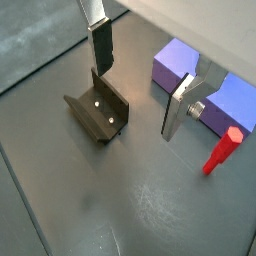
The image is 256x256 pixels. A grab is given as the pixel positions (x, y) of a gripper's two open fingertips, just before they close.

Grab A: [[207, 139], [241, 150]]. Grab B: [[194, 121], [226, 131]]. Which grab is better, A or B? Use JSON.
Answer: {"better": "A", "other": "slips"}

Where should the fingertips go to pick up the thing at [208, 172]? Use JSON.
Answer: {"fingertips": [[212, 135], [236, 161]]}

